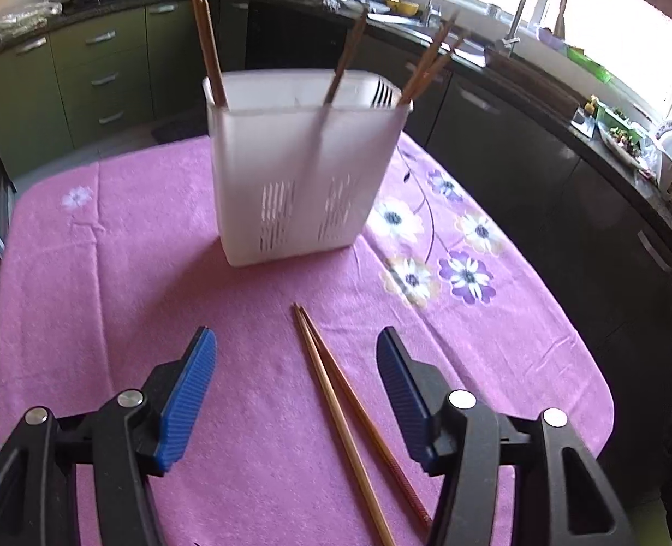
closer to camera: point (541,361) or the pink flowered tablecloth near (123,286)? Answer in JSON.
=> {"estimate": "pink flowered tablecloth near (123,286)"}
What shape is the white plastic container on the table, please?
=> Roughly a rectangular box, tapering downwards
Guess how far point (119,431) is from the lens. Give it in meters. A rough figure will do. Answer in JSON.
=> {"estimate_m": 0.06}
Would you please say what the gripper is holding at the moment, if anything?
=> Nothing
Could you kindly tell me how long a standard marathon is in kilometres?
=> About 42.2 kilometres
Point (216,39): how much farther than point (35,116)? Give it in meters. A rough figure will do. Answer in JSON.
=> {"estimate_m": 0.43}
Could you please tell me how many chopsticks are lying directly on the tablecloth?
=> There are two chopsticks lying on the tablecloth.
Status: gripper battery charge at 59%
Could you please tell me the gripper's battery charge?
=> 59%
